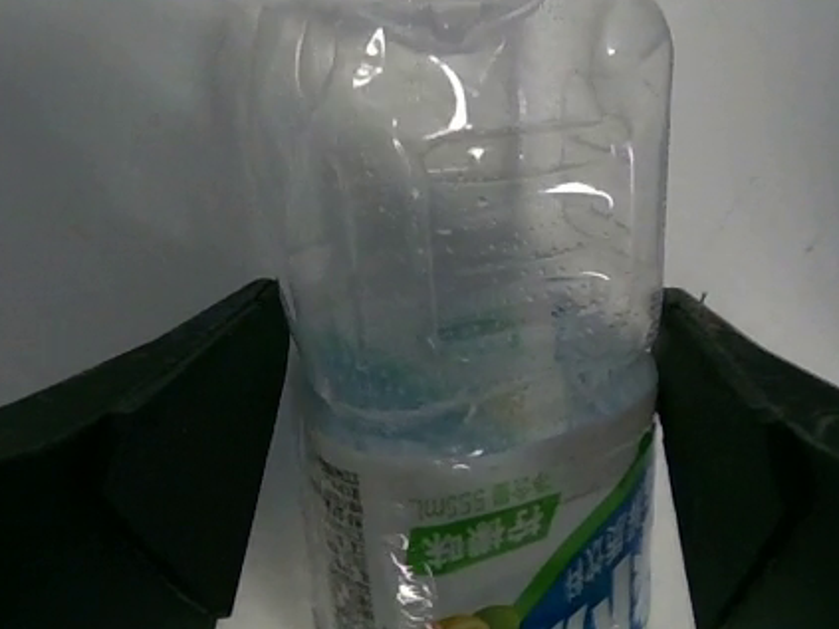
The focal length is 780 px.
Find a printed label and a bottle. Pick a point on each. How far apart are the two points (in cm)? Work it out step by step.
Printed label: at (492, 570), depth ≈ 12.6 cm
Bottle: at (461, 139), depth ≈ 13.5 cm
Offset across the image ≈ 7.1 cm
Depth offset = 13.5 − 12.6 = 0.9 cm
Straight-line distance = √(offset across the image² + depth offset²) = √(7.1² + 0.9²) = 7.2 cm
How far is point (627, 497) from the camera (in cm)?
13.4
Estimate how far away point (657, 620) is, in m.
0.239
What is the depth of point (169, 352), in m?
0.104
